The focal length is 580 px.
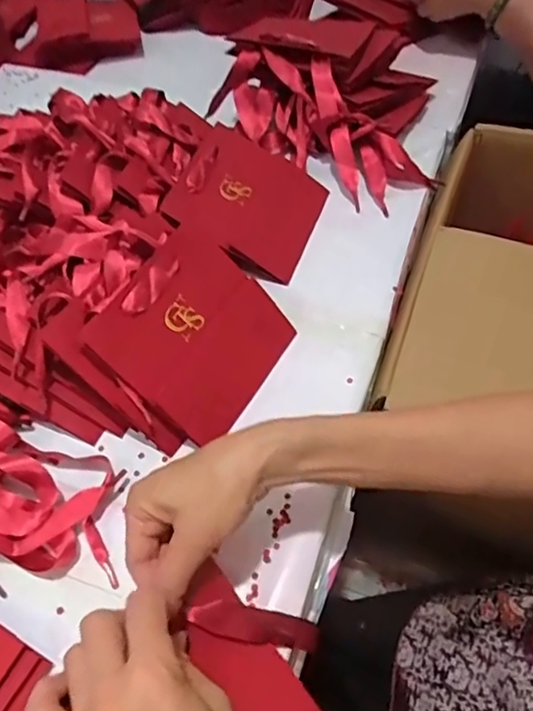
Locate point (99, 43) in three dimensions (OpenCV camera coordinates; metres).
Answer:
(-0.236, -0.443, 0.826)

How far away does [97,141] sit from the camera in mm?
575

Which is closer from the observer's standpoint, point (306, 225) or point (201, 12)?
point (306, 225)

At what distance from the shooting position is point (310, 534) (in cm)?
42.5

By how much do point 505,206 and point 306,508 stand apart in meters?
0.514

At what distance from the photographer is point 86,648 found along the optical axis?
0.958 ft

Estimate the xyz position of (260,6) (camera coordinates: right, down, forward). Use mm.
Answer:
(-8, -493, 822)

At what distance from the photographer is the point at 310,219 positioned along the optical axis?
2.007 feet

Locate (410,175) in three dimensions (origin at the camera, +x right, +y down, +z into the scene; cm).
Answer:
(15.3, -19.2, 61.7)

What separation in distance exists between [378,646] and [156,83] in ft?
2.709

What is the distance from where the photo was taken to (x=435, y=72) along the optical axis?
832 mm

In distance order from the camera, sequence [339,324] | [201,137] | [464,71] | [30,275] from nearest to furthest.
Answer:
[30,275] → [339,324] → [201,137] → [464,71]

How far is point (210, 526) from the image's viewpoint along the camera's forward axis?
0.336 metres

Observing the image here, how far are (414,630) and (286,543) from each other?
0.664ft

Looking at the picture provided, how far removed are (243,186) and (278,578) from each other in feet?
1.237

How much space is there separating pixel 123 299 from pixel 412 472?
24.5cm

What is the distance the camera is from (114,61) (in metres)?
0.863

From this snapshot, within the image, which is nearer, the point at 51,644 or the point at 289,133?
the point at 51,644

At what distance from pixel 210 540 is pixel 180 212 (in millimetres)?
324

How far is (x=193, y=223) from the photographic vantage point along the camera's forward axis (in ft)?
1.789

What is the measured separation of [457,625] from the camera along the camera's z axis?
501mm

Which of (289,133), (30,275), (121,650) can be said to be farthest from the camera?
(289,133)

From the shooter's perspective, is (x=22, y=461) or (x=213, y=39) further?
(x=213, y=39)
